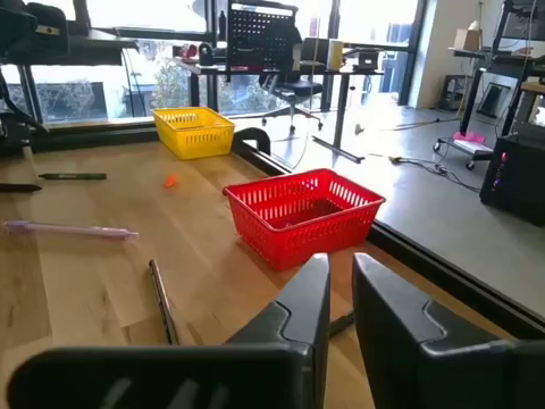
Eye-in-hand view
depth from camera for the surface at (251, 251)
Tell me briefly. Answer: The estimated depth of the surface at (251, 251) from the camera is 1.3 ft.
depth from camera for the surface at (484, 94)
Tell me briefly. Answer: The estimated depth of the surface at (484, 94) from the camera is 16.7 ft.
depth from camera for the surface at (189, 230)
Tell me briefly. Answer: The estimated depth of the surface at (189, 230) from the camera is 1.5 ft.
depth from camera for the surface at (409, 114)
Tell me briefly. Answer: The estimated depth of the surface at (409, 114) from the camera is 16.9 ft.
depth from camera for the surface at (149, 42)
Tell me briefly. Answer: The estimated depth of the surface at (149, 42) from the camera is 10.9 ft.
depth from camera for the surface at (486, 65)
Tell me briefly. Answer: The estimated depth of the surface at (486, 65) from the camera is 9.6 ft.
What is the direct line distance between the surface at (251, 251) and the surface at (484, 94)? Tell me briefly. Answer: Going straight from the surface at (251, 251) to the surface at (484, 94) covers 19.2 ft.
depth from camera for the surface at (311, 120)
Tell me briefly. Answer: The depth of the surface at (311, 120) is 13.8 ft.
